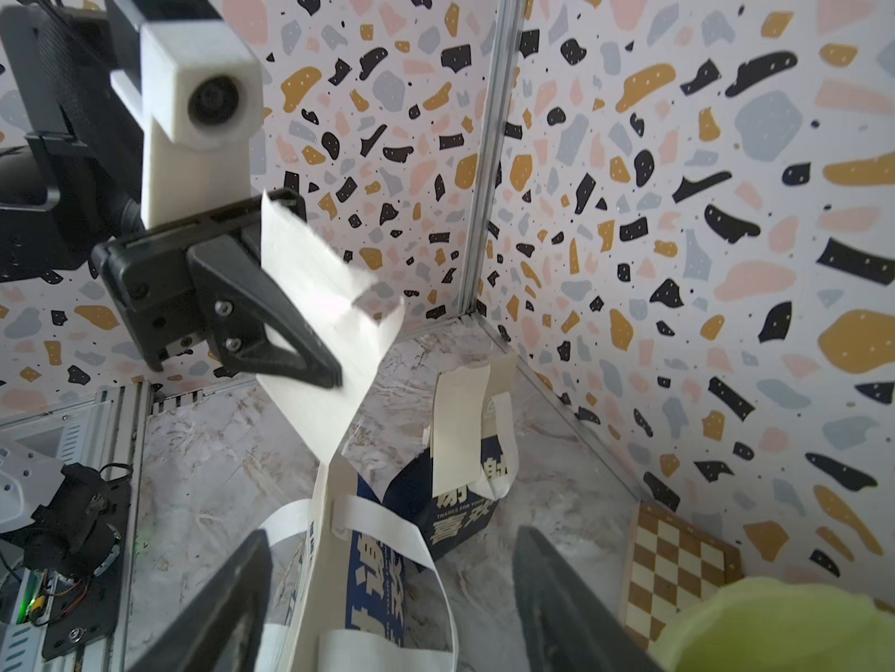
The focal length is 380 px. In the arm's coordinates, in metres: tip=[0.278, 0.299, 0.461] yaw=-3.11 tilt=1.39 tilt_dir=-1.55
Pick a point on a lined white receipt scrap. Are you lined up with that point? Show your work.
Lined white receipt scrap: at (322, 285)
Where the gripper would land, going straight down: below the image
Error right in the image ≈ -0.031 m
Error up in the image ≈ 0.082 m
Image right, in the arm's axes = (cos(yaw), sin(yaw)) = (cos(-3.11), sin(-3.11)) = (-1.000, -0.032)
Image up, in the arm's axes = (-sin(yaw), cos(yaw)) = (0.032, -1.000)
Move = error right × image right + error up × image up = -0.031 × (-1.000, -0.032) + 0.082 × (0.032, -1.000) = (0.034, -0.081) m
Target = tip + move = (0.278, 0.299) + (0.034, -0.081) = (0.312, 0.218) m
Length of the move = √(0.034² + (-0.081)²) = 0.088 m
Lined up (within 0.02 m)? 0.088 ≥ 0.02, so no
